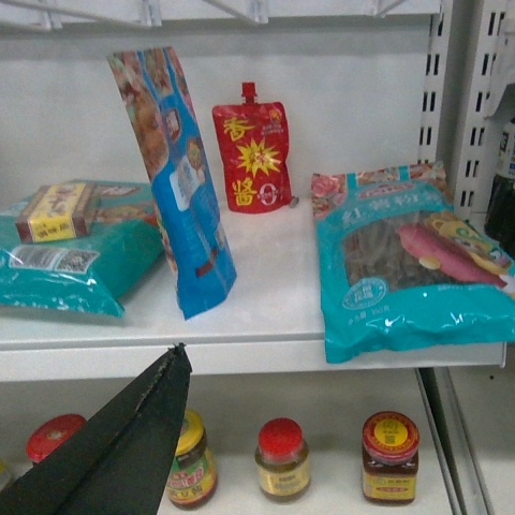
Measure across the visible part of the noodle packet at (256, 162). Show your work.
Physical size ~ 17.3 cm
Opposite edges: (243, 83), (265, 212)
Size in the image = sqrt((265 - 243)**2 + (212 - 83)**2) = 131 px
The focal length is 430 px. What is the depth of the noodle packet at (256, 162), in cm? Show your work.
Distance from the camera = focal length * physical size / size in the image = 430 * 17.3 / 131 = 56.8 cm
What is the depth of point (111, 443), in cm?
6.8
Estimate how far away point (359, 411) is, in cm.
69.3
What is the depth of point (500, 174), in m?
0.617
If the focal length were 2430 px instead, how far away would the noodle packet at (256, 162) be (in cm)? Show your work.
Distance from the camera = focal length * physical size / size in the image = 2430 * 17.3 / 131 = 320.9 cm
